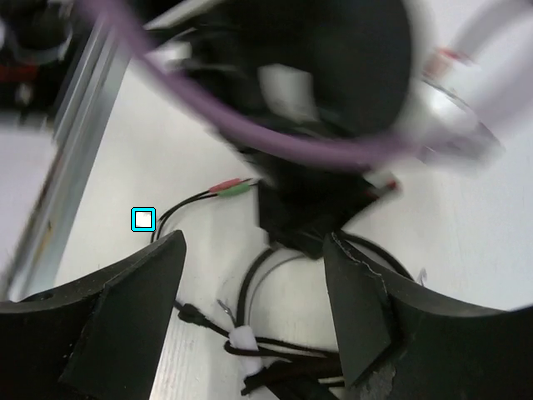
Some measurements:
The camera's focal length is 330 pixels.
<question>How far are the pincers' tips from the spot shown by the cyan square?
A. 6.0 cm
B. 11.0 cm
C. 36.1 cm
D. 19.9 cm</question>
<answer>D.</answer>
